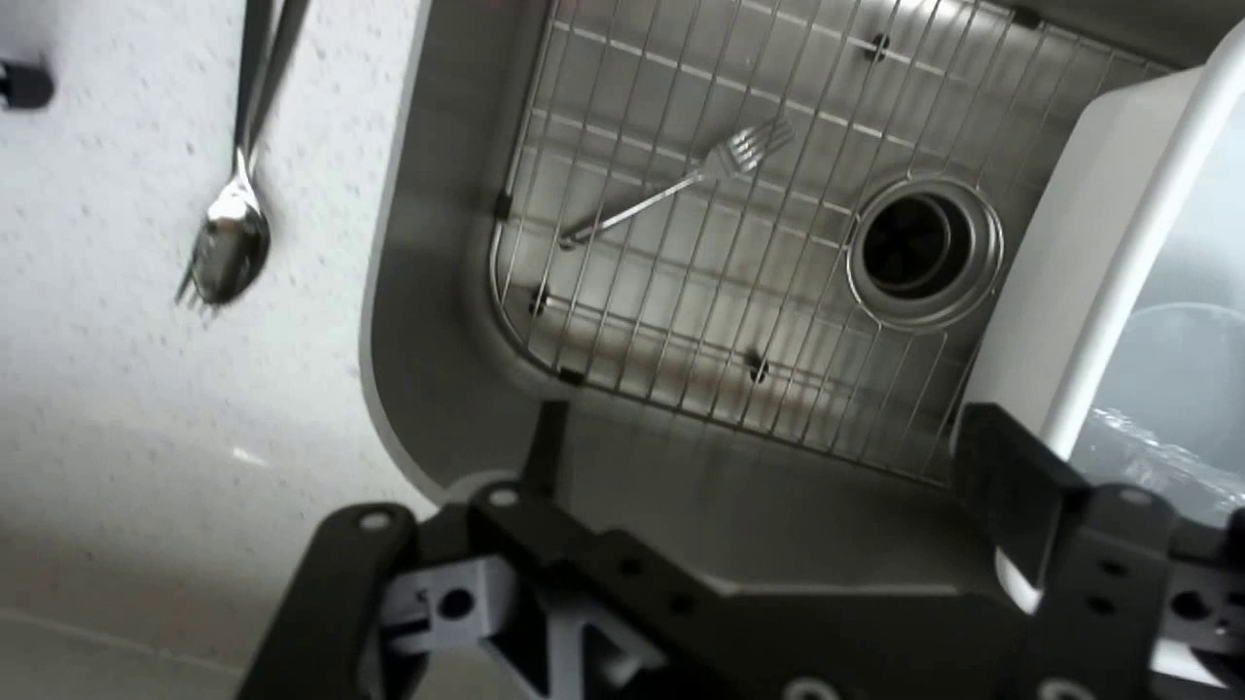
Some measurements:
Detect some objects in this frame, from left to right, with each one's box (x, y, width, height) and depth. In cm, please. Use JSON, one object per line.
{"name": "black plastic object", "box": [0, 61, 54, 49], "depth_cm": 30.4}
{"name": "metal spoon", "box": [176, 0, 133, 306], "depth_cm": 31.8}
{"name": "stainless steel sink", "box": [368, 0, 877, 591], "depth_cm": 60.1}
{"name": "metal fork", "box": [558, 114, 236, 136], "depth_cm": 53.3}
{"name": "white plastic tub", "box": [964, 24, 281, 435], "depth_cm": 37.7}
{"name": "clear plastic container", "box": [1070, 303, 175, 223], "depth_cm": 53.9}

